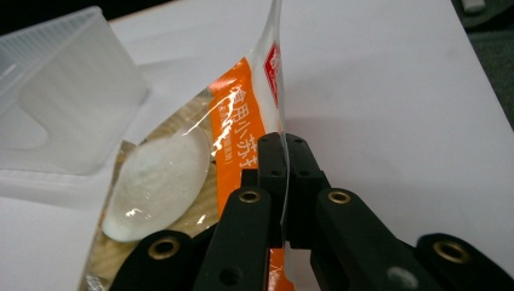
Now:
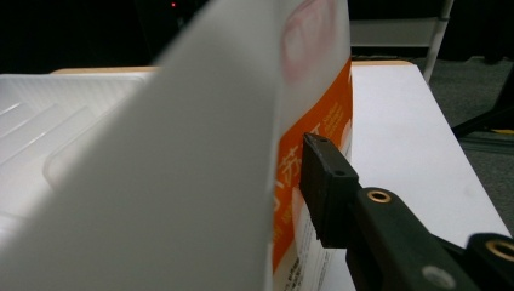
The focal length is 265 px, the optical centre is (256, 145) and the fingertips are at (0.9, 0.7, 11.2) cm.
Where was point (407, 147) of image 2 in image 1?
[388, 21]
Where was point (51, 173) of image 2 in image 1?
[27, 104]
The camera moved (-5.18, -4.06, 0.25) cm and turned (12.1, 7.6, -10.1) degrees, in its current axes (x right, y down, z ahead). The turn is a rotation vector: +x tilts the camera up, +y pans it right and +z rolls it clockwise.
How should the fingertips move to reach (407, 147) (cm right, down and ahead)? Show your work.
Match in image 1: (388, 21)
Lens distortion: small
Without the rotation = (388, 21) rotated by (-12.1, -7.6, 10.1) degrees = (353, 107)
Disparity in x = 353 − 407 = -54 px
Pixels from centre = 353 − 256 = 97 px
Depth = (focal length × move right − pixels from centre × move ahead) / disparity = (265 × (-5.18) − 97 × 0.25) / (-54) = (-1372.7 − 24.25) / (-54) = -1396.95 / (-54) = 25.9 cm
Right of the camera ≈ 14.9 cm
Down from the camera ≈ 0.2 cm
Offset = (right, down, depth) − fingertips = (14.9, 0.2, 25.9) − (0.9, 0.7, 11.2) = (14.0, -0.5, 14.7) cm
Would the fingertips close on that exact spot? no
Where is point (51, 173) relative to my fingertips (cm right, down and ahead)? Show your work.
Match in image 1: (27, 104)
Lens distortion: small
Without the rotation = (27, 104) rotated by (-12.1, -7.6, 10.1) degrees = (-27, 111)
Disparity in x = -27 − 51 = -78 px
Pixels from centre = -27 − 256 = -283 px
Depth = (focal length × move right − pixels from centre × move ahead) / disparity = (265 × (-5.18) − (-283) × 0.25) / (-78) = (-1372.7 − (-70.75)) / (-78) = -1301.95 / (-78) = 16.7 cm
Right of the camera ≈ -13.1 cm
Down from the camera ≈ 1.8 cm
Offset = (right, down, depth) − fingertips = (-13.1, 1.8, 16.7) − (0.9, 0.7, 11.2) = (-14.0, 1.1, 5.5) cm
Would the fingertips close on that exact spot? no
